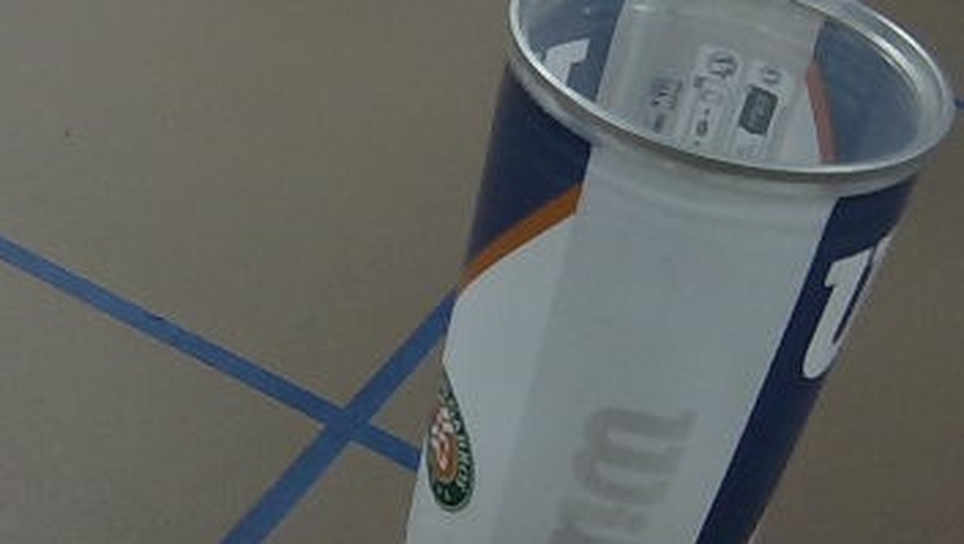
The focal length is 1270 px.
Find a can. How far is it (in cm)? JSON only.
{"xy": [634, 272], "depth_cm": 21.0}
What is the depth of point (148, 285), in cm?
47.1
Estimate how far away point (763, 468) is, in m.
0.240
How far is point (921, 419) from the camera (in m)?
0.464
